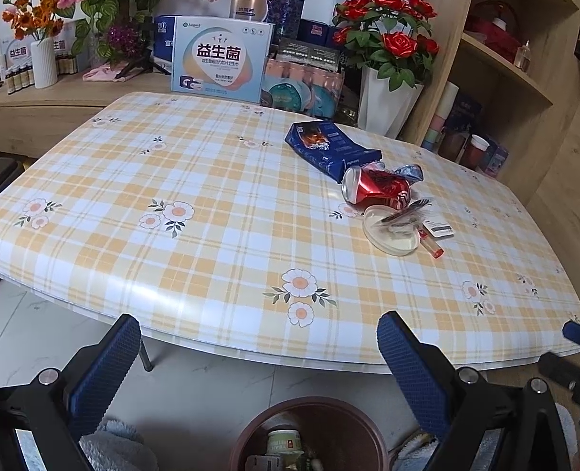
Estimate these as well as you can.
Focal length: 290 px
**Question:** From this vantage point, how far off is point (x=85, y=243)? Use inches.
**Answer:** Around 10.8 inches.

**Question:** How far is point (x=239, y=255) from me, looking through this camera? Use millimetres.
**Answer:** It's roughly 322 millimetres from the lens.

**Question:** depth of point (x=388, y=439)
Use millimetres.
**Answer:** It's roughly 624 millimetres from the lens.

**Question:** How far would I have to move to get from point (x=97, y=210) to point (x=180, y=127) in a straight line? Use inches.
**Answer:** Close to 10.8 inches.

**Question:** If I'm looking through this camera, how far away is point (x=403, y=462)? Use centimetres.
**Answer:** Its depth is about 47.6 centimetres.

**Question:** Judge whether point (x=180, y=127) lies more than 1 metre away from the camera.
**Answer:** No.

